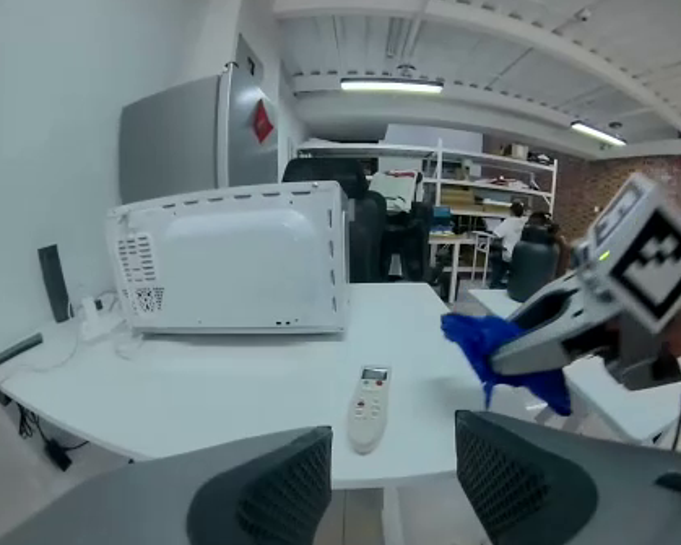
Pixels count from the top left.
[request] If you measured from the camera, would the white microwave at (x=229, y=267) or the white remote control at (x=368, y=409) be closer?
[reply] the white remote control
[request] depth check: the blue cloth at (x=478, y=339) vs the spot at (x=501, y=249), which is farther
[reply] the spot at (x=501, y=249)
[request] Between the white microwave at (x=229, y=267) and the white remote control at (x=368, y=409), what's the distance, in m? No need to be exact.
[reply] around 0.29 m
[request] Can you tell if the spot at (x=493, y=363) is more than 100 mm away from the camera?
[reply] yes
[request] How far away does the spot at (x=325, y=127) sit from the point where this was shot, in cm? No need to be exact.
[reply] around 399 cm
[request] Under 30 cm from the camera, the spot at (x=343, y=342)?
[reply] no
